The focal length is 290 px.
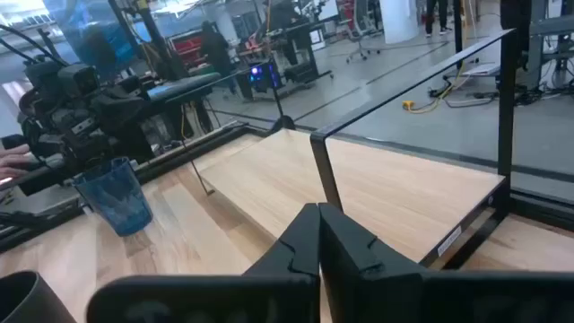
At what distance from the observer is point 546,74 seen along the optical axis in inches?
100.09

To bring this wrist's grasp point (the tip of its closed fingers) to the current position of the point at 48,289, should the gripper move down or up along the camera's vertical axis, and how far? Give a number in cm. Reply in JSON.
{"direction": "down", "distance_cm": 7.2}

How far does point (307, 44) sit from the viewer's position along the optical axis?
14.411 feet

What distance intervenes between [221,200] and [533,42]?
301.5cm

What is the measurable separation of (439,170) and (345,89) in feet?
11.913

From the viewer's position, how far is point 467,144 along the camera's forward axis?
6.888ft

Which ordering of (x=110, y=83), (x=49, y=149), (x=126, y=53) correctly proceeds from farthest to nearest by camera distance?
(x=126, y=53)
(x=49, y=149)
(x=110, y=83)

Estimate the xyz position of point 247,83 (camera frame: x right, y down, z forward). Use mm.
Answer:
(-630, -1258, 4628)

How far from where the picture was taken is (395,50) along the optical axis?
15.308ft

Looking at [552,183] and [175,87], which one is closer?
[175,87]

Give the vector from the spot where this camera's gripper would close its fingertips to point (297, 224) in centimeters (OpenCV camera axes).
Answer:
(-0.8, -0.1, -2.5)

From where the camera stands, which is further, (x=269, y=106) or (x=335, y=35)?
(x=335, y=35)

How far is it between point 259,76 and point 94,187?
430.1 centimetres

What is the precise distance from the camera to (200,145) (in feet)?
2.615

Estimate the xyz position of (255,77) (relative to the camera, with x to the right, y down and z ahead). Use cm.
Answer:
(-50.6, -132.9, 453.1)

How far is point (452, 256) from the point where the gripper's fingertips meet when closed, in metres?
0.232

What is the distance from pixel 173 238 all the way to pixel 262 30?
4349mm

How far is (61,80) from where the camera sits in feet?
1.700

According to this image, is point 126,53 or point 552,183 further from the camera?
point 552,183

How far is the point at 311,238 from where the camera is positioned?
0.247 ft

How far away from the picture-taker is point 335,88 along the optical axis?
397.0 cm

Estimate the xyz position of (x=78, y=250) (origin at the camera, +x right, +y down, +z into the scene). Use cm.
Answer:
(-36.1, 15.1, 49.7)

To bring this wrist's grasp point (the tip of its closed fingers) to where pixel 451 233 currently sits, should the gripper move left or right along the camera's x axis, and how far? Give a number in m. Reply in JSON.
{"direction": "right", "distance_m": 0.131}

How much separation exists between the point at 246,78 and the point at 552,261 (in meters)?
4.672

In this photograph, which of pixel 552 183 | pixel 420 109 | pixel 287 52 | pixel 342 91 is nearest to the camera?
pixel 552 183

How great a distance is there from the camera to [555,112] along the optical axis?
2.138 m
